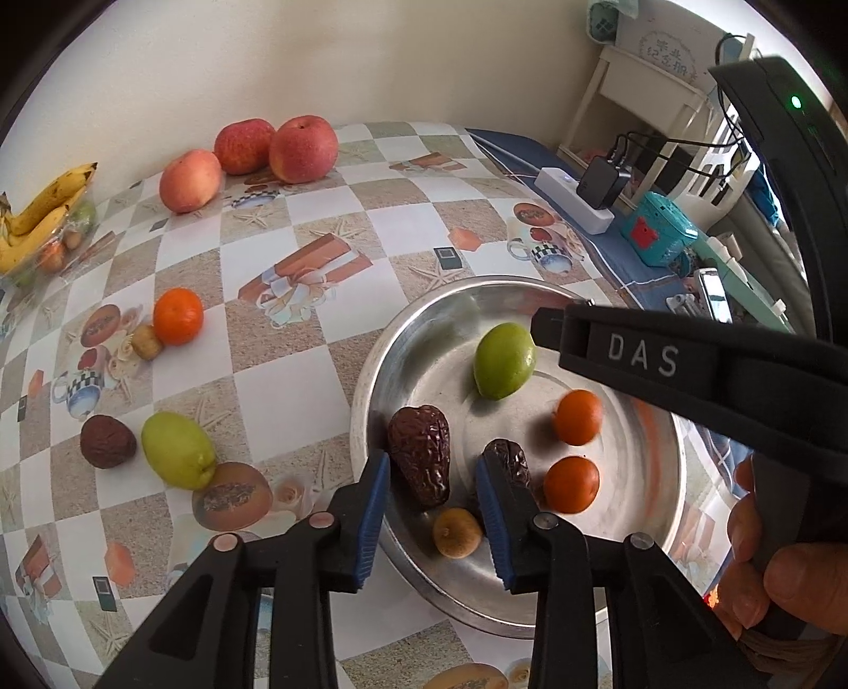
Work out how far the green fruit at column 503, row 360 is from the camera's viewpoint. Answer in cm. 18.7 centimeters.
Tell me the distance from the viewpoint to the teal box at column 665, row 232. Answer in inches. 12.0 inches.
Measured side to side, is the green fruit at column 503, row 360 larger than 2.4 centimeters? Yes.
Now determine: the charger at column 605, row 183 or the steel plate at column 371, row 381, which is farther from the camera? The charger.
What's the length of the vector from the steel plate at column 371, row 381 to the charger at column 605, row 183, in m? 0.354 meters.
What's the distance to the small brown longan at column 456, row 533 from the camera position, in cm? 14.3 centimeters.
